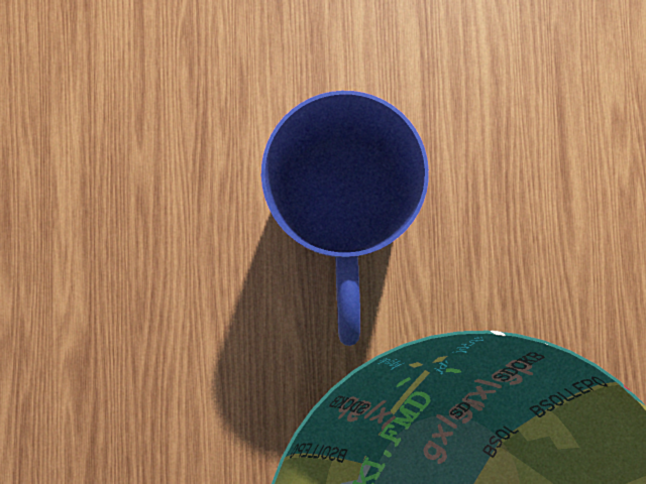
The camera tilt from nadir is 3°.
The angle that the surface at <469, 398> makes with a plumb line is 43°.
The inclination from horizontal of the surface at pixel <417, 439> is 0°.
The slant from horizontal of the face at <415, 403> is 47°.
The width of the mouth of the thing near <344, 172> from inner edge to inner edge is 69 mm.
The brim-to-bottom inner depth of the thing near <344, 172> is 65 mm.
